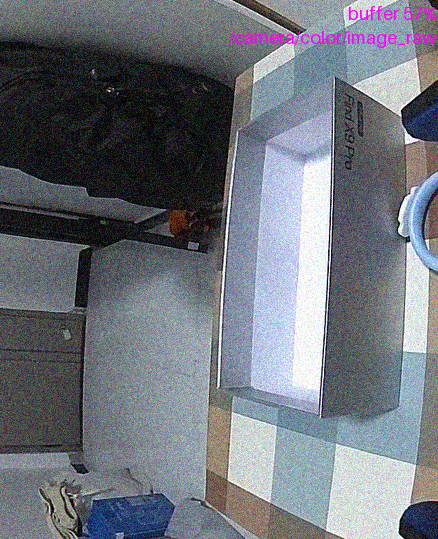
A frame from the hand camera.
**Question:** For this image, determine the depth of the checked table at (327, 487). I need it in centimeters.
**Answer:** 24.9cm.

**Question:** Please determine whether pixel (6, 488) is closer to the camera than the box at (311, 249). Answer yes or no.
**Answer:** No.

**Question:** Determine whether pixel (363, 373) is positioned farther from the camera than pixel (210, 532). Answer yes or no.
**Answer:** No.

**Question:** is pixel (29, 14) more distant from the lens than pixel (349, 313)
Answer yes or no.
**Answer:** Yes.

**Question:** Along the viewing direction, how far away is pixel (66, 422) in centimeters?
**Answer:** 237.6cm.

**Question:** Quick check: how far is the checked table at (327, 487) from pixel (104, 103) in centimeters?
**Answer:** 49.1cm.

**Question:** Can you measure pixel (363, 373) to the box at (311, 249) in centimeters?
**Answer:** 11.7cm.

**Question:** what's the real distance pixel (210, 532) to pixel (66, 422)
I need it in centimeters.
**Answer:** 170.0cm.

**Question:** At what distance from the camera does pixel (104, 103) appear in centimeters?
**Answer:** 50.1cm.

